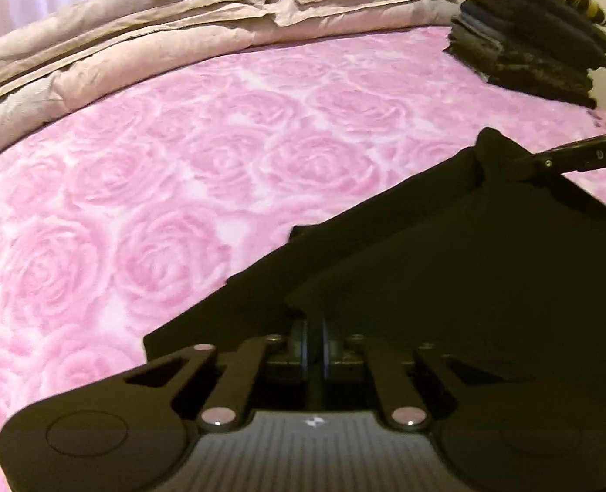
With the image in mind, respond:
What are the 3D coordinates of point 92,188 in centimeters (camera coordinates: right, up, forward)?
(-24.0, 6.6, 31.6)

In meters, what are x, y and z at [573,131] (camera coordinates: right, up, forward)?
(0.491, 0.214, 0.424)

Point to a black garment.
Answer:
(451, 271)

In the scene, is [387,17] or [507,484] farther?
[387,17]

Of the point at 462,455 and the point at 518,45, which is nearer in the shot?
the point at 462,455

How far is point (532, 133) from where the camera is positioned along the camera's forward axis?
0.416 meters

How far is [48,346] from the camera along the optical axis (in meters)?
0.197

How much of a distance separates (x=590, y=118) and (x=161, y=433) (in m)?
0.827

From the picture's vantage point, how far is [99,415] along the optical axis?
2.19 inches

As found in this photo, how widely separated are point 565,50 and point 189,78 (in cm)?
78.4

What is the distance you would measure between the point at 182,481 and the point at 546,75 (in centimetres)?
80.7

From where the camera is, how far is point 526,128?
424mm

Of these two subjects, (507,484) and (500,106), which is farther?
(500,106)

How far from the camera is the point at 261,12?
498mm

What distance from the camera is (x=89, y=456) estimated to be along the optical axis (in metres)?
0.043

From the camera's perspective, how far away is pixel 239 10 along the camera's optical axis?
49.2cm

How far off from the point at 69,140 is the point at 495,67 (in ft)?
2.533

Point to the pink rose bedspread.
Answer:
[168, 193]

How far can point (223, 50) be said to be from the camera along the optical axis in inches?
20.26
